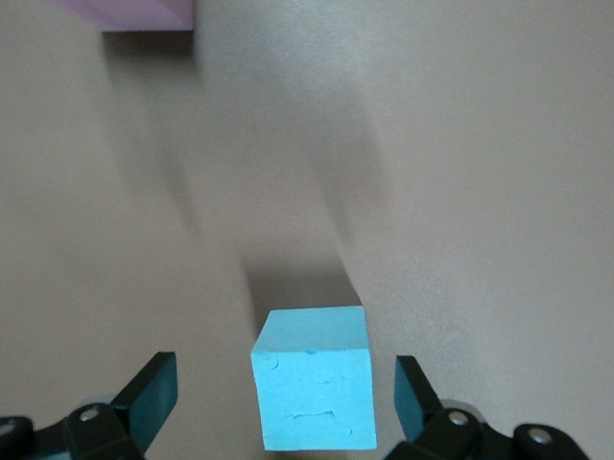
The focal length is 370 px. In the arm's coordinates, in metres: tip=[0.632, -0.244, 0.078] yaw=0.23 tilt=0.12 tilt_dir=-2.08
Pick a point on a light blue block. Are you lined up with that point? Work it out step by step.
Light blue block: pixel (310, 354)
Spot straight below the gripper: (296, 337)
Offset right in the picture ≈ 0.008 m
Offset up in the picture ≈ -0.004 m
Picture right, in the arm's axes = (cos(yaw), sin(yaw)) = (cos(0.23), sin(0.23)) = (0.974, 0.228)
Picture up, in the arm's axes = (-sin(yaw), cos(yaw)) = (-0.228, 0.974)
Move = offset right × picture right + offset up × picture up = 0.008 × (0.974, 0.228) + (-0.004) × (-0.228, 0.974) = (0.009, -0.002) m
Target = tip + move = (0.632, -0.244) + (0.009, -0.002) = (0.641, -0.246) m
Length of the move = √(0.009² + (-0.002)²) = 0.009 m
Lined up (within 0.02 m)? 0.009 < 0.02, so yes
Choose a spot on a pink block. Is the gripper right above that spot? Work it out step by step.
Pink block: pixel (109, 14)
Spot straight below the gripper: (296, 337)
Offset right in the picture ≈ -0.098 m
Offset up in the picture ≈ 0.173 m
Picture right, in the arm's axes = (cos(yaw), sin(yaw)) = (cos(0.23), sin(0.23)) = (0.974, 0.228)
Picture up, in the arm's axes = (-sin(yaw), cos(yaw)) = (-0.228, 0.974)
Move = offset right × picture right + offset up × picture up = -0.098 × (0.974, 0.228) + 0.173 × (-0.228, 0.974) = (-0.135, 0.146) m
Target = tip + move = (0.632, -0.244) + (-0.135, 0.146) = (0.497, -0.098) m
Length of the move = √((-0.135)² + 0.146²) = 0.199 m
Lined up (within 0.02 m)? 0.199 ≥ 0.02, so no
